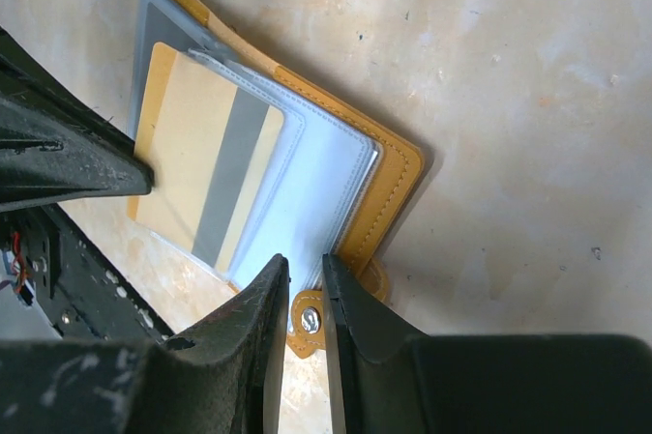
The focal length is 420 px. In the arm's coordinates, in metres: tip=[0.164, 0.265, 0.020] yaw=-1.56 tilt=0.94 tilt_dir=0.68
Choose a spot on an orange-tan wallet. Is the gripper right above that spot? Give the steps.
Orange-tan wallet: pixel (399, 168)
Spot straight below the gripper: (314, 259)
Error right in the picture ≈ 0.031 m
Error up in the picture ≈ 0.035 m
Picture right, in the arm's axes = (cos(yaw), sin(yaw)) = (cos(-1.56), sin(-1.56)) = (0.011, -1.000)
Picture up, in the arm's axes = (-sin(yaw), cos(yaw)) = (1.000, 0.011)
Move = error right × picture right + error up × picture up = 0.031 × (0.011, -1.000) + 0.035 × (1.000, 0.011) = (0.035, -0.031) m
Goal = tip + move = (0.164, 0.265) + (0.035, -0.031) = (0.199, 0.234) m
Length of the move = √(0.035² + (-0.031)²) = 0.047 m
Lined up (within 0.02 m)? 0.047 ≥ 0.02, so no
